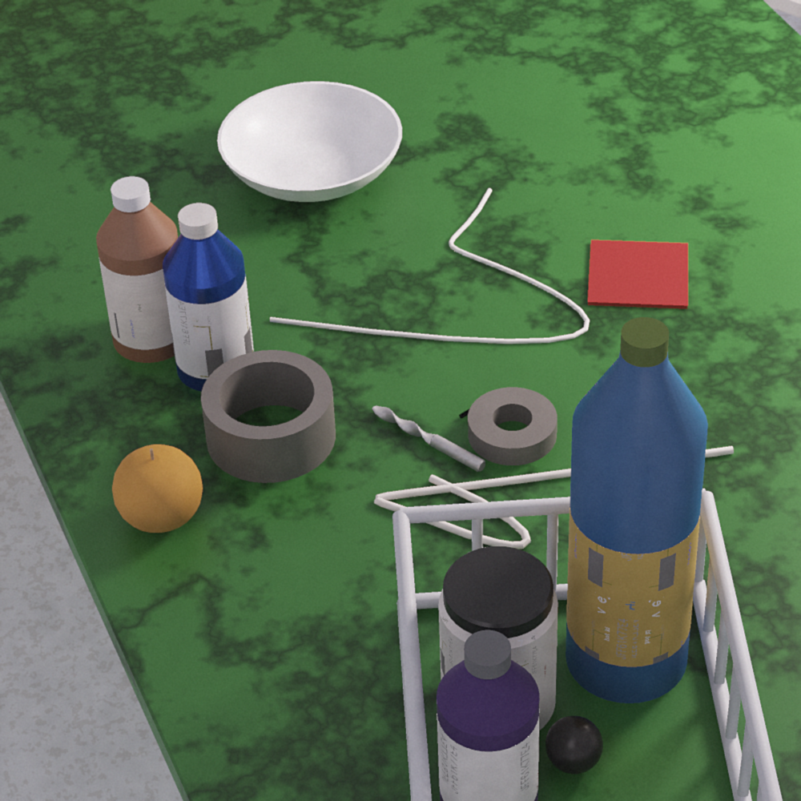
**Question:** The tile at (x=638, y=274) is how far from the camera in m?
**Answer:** 1.87 m

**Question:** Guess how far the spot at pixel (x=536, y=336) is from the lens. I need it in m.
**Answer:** 1.82 m

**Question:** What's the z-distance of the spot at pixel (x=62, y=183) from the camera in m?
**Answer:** 2.01 m

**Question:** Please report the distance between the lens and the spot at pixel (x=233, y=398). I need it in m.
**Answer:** 1.75 m

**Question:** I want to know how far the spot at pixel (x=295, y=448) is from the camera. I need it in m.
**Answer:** 1.69 m

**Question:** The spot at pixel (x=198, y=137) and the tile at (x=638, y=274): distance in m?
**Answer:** 0.46 m

